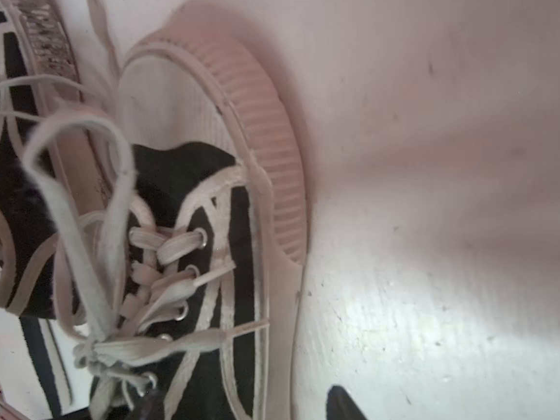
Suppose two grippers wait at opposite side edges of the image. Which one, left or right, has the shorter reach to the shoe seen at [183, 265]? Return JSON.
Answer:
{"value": "left"}
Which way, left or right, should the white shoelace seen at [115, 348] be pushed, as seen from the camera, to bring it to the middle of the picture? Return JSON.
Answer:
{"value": "right"}
